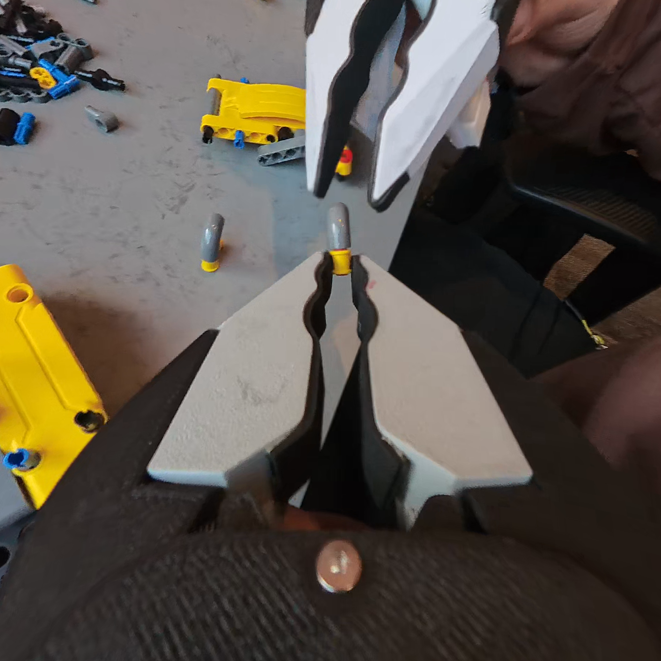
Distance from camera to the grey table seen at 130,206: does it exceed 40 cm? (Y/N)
N

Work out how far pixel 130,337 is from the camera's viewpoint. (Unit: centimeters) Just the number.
16.2

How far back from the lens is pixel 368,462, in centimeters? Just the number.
7.9

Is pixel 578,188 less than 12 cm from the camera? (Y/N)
N

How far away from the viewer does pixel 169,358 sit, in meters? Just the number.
0.163

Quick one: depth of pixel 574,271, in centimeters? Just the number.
115.0

